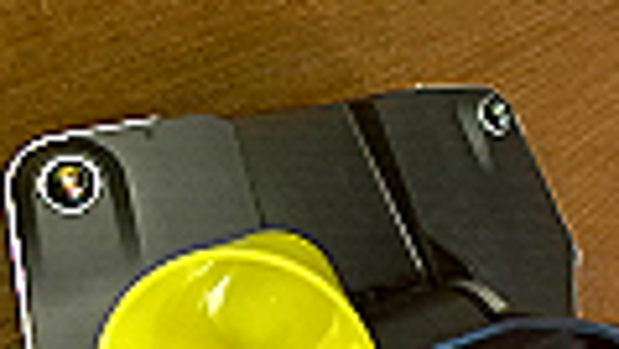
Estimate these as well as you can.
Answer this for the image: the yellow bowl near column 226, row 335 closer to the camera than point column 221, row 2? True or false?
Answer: True
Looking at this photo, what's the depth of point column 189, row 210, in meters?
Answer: Point column 189, row 210 sits about 0.47 meters away.
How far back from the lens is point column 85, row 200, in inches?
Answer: Roughly 17 inches.
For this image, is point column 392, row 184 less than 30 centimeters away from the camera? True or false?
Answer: False
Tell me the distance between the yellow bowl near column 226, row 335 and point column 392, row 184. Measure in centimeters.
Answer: I get 44 centimeters.
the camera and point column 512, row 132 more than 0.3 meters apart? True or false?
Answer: True
